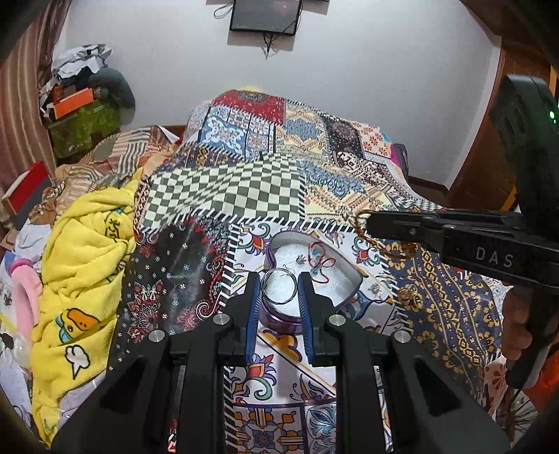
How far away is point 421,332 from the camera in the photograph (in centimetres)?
18.9

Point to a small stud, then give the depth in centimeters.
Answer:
(299,260), 21.1 centimeters

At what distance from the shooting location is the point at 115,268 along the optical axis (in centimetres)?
26.5

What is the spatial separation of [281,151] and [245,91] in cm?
33.2

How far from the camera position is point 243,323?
7.9 centimetres

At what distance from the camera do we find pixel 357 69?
3.647ft

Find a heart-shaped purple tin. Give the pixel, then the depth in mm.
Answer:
[344,279], 200 mm

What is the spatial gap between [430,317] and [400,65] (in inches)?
65.66

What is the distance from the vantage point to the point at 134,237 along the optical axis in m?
0.322

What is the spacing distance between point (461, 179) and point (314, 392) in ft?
7.697

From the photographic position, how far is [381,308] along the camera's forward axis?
0.213 m

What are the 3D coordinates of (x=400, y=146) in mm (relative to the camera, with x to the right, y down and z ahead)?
(950, -624, 1423)

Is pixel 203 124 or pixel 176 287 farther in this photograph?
pixel 203 124

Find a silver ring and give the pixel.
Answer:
(280, 286)

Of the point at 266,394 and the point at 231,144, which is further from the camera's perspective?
the point at 231,144

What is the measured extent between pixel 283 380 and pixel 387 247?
0.226 m

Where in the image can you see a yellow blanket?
(84, 258)

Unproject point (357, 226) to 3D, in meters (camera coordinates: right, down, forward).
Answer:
(0.106, 0.002, 0.282)

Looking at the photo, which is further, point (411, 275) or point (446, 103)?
point (446, 103)

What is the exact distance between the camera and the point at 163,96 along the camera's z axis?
1.140 m

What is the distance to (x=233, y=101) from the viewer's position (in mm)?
594
